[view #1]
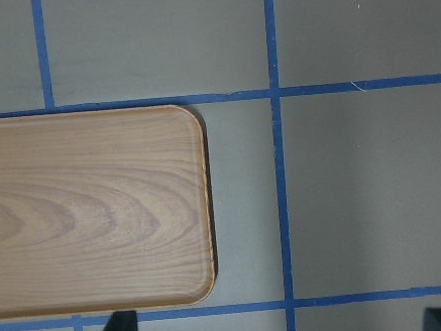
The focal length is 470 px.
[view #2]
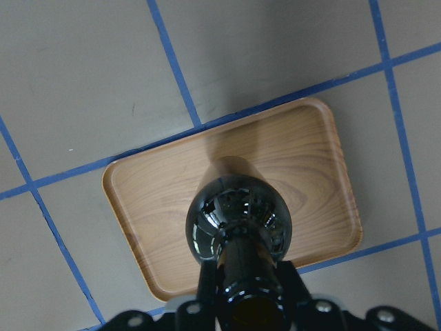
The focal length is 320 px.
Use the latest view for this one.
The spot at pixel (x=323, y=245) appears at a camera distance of 0.447m.
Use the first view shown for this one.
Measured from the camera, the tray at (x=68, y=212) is 0.526m away.
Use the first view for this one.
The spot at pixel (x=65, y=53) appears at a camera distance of 0.503m.
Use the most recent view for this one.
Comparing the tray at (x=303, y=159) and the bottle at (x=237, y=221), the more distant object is the tray.
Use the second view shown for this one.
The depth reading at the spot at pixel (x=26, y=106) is 0.407m.
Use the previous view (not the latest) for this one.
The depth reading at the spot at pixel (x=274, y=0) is 0.491m.
